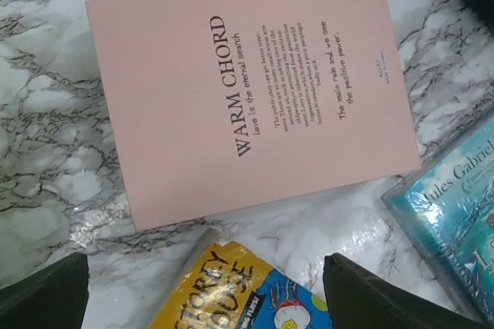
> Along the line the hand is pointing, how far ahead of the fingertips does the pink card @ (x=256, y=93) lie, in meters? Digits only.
0.16
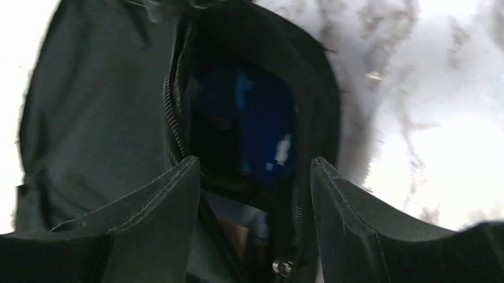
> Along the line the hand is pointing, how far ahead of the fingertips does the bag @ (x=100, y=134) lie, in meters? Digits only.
0.08
